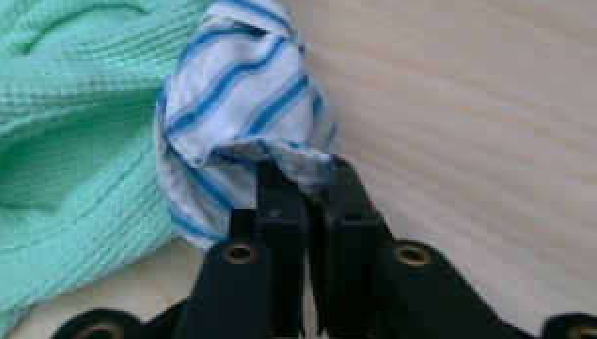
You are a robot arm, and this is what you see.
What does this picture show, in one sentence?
It shows a black gripper holding a blue-and-white striped cloth beside a mint-green textured fabric on a pale surface.
Distance of the point at (245,95) relative to the spot at pixel (343,67)? Give it in millimetres. Roughly is fine. Tell me briefly.
Looks like 75 mm.
Can you tell me which is farther away, the spot at pixel (48,148) or the spot at pixel (475,4)? Tell me briefly.
It's the spot at pixel (475,4).
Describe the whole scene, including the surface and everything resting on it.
A black gripper reaches in from the bottom and pinches a bunched piece of white fabric with blue stripes. To the left lies a crumpled mint-green textured cloth. Both are on a pale surface with a light wood-like grain, and the right side is mostly empty.
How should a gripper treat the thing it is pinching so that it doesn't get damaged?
Hold it firmly enough that it doesn't slip, and lift it slowly without yanking so the fabric doesn't tear.
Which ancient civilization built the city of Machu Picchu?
The Inca built Machu Picchu in the fifteenth century.
Depth of the point at (245,95) from the viewer? Give it in millimetres. Roughly is fine. Tell me briefly.
I'd say 93 mm.
